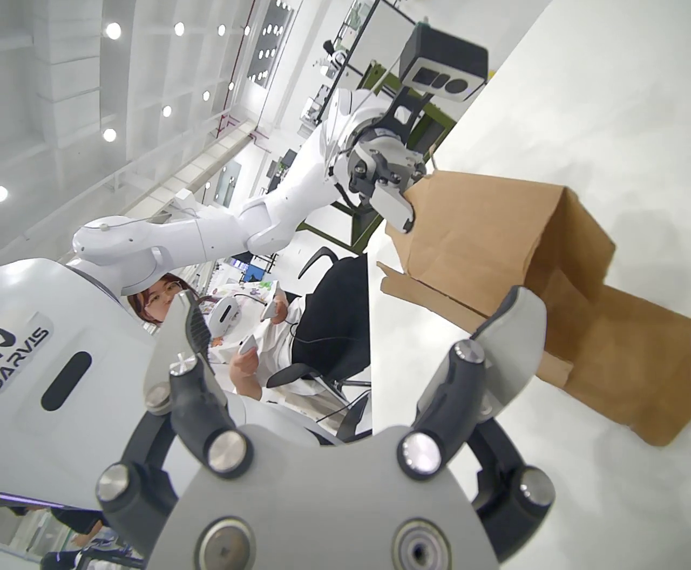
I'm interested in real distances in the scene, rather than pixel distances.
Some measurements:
[request] how far the point at x=113, y=144 from the point at x=571, y=64
[reply] The distance is about 5494 millimeters.
[request] distance from the point at x=557, y=410 to the point at x=372, y=292?
[reply] Around 397 millimeters.
[request] Say which is nearer to the lens: the point at x=372, y=292 or the point at x=557, y=410.
[reply] The point at x=557, y=410 is in front.
[request] Which lies at a shorter distance from the camera: the point at x=571, y=64 or the point at x=200, y=198?
[reply] The closer one is the point at x=571, y=64.
[request] whats closer to the camera the point at x=410, y=323 or the point at x=113, y=144
[reply] The point at x=410, y=323 is closer to the camera.
